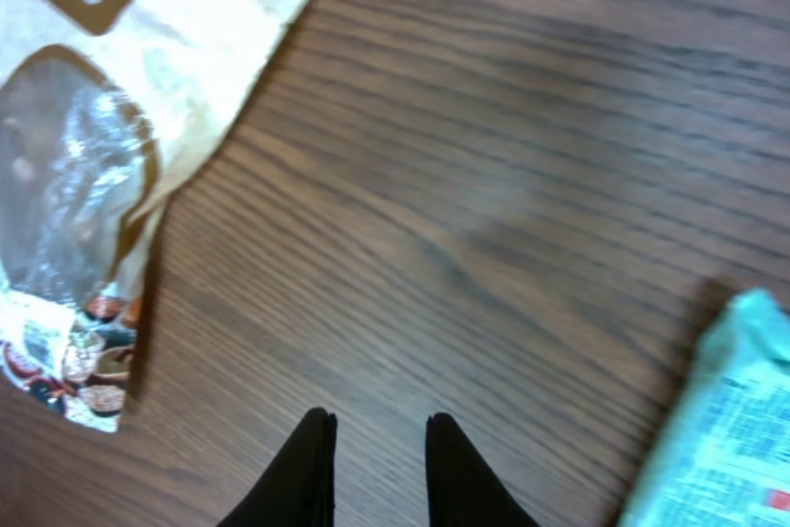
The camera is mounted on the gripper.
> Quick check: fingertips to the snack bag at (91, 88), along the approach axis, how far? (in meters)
About 0.094 meters along the axis.
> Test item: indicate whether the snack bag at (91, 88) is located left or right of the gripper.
The answer is left.
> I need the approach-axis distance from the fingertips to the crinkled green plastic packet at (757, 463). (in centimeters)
1.7 centimeters in the pointing direction.
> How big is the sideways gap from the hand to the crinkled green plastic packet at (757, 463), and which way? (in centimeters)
I'd say 9.3 centimeters to the right.
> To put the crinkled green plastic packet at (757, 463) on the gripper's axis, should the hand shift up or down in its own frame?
Move the gripper down.
